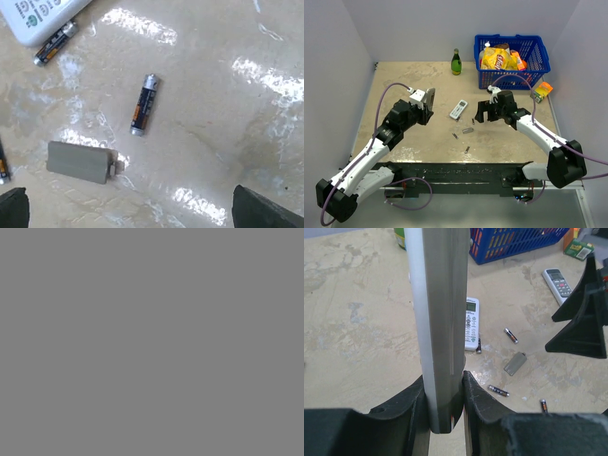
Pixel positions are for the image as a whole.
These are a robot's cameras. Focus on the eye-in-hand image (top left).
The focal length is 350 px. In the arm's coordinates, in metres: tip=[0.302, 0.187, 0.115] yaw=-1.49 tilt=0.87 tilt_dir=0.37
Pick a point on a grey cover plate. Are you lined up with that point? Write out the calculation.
Grey cover plate: pixel (79, 161)
Going straight down, the gripper lands at: (179, 170)
Offset right in the picture ≈ -0.077 m
Offset up in the picture ≈ 0.004 m
Picture right, in the arm's axes = (cos(yaw), sin(yaw)) = (cos(-1.49), sin(-1.49)) = (0.081, -0.997)
Picture up, in the arm's axes = (-sin(yaw), cos(yaw)) = (0.997, 0.081)
Move = offset right × picture right + offset up × picture up = -0.077 × (0.081, -0.997) + 0.004 × (0.997, 0.081) = (-0.002, 0.077) m
Target = tip + move = (0.302, 0.187) + (-0.002, 0.077) = (0.300, 0.264) m
Length of the move = √((-0.002)² + 0.077²) = 0.077 m
Lined up (within 0.02 m)? 0.077 ≥ 0.02, so no
